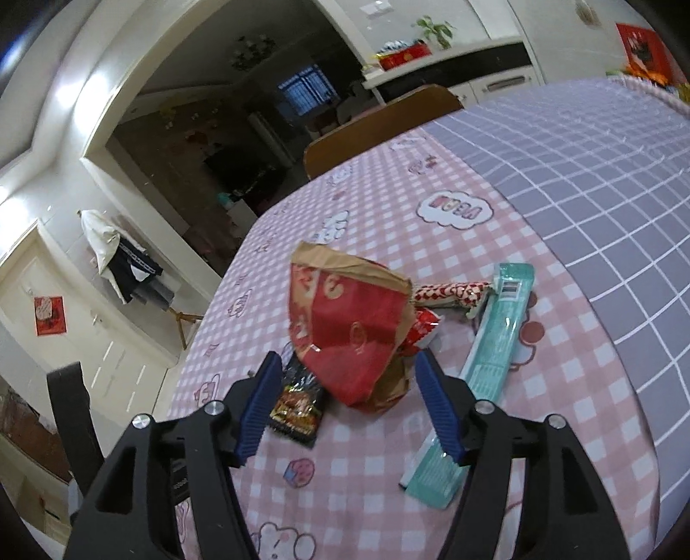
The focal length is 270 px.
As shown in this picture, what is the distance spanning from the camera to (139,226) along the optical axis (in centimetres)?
176.9

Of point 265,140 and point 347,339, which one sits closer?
point 347,339

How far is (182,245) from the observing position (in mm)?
2210

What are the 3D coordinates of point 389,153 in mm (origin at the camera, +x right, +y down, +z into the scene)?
(83, -265, 472)

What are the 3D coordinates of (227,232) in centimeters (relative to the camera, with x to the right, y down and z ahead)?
(-134.1, -63.5, 275.3)

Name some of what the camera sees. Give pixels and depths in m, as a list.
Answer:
- red bag (349, 336): 0.159 m
- black packet (300, 409): 0.175 m
- teal wrapper (479, 366): 0.133 m

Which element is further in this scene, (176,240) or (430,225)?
(176,240)

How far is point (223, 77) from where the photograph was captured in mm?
3265

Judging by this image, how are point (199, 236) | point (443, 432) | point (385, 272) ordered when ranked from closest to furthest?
point (443, 432)
point (385, 272)
point (199, 236)

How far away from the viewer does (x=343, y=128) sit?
602 mm

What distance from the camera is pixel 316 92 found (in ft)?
13.514

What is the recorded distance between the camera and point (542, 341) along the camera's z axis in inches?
4.77

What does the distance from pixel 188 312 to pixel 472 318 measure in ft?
9.545

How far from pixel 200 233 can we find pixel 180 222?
1.424 feet

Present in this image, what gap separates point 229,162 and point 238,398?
4.712 m

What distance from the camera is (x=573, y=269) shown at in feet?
0.432

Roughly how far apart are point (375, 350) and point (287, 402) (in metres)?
0.089

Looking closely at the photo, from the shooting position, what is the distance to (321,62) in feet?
11.989
